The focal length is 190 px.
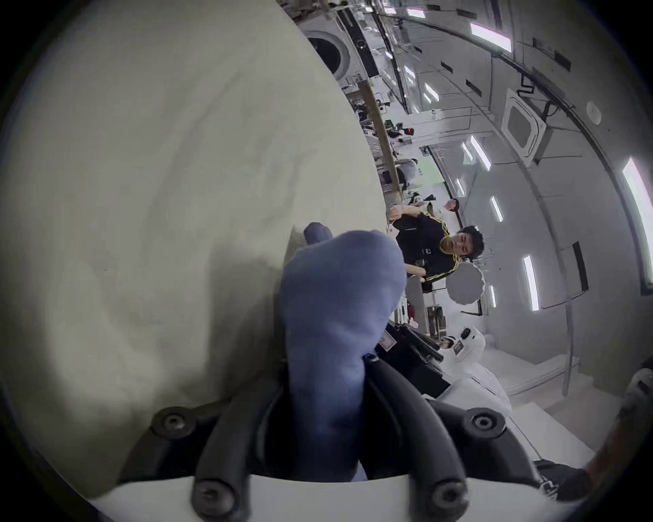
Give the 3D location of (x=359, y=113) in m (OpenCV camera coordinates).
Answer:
(1.111, -5.003, 5.251)

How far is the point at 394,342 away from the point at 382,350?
16 mm

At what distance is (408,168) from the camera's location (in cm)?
358.8

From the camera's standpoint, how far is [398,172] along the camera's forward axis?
11.972 ft

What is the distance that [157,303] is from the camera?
4.9cm

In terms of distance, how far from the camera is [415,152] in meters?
5.965

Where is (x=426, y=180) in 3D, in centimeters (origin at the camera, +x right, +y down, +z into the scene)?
(267.7, -218.2, 446.4)

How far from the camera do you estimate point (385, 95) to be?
5233mm

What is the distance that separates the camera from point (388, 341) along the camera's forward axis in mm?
202

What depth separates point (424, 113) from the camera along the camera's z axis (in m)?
4.874

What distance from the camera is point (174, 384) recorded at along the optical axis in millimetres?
46

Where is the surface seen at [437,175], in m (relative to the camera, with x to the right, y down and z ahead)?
(3.007, -2.323, 4.364)

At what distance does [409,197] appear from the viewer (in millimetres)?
3873
